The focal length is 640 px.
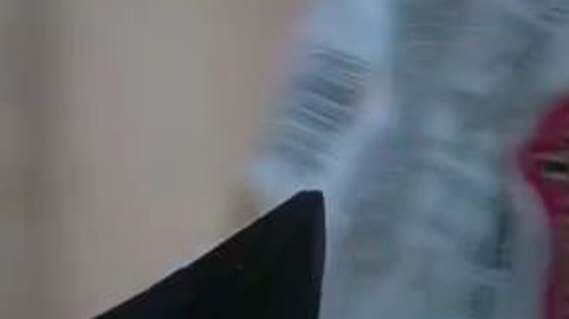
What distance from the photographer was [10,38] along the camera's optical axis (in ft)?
1.037

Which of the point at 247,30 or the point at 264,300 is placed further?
the point at 247,30

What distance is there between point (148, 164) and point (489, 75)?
154mm

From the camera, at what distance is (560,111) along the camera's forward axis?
0.412 ft

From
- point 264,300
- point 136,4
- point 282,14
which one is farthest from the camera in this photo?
point 136,4

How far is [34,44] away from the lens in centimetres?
30.5

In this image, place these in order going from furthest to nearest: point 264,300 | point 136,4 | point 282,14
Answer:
1. point 136,4
2. point 282,14
3. point 264,300

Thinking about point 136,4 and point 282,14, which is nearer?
point 282,14

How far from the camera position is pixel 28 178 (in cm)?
29.5

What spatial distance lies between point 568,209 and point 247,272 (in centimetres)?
7.8

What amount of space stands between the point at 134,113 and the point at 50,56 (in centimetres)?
6.2

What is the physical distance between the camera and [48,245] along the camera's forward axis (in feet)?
0.924

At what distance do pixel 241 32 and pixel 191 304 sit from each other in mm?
176

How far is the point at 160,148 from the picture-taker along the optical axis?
25.2 cm

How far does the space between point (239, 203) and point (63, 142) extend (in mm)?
97

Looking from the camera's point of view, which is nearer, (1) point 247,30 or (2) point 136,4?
(1) point 247,30

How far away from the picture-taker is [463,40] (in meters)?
0.138

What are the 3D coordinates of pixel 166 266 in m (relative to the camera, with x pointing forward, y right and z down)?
(0.243, -0.041, 0.038)

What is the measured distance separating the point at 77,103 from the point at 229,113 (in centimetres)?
8.1

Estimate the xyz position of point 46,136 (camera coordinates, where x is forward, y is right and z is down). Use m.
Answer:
(0.292, -0.098, -0.010)

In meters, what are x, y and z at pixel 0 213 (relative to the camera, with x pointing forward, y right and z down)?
(0.302, -0.119, 0.022)

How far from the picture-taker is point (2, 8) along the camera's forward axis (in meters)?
0.322

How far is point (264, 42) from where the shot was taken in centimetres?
22.8
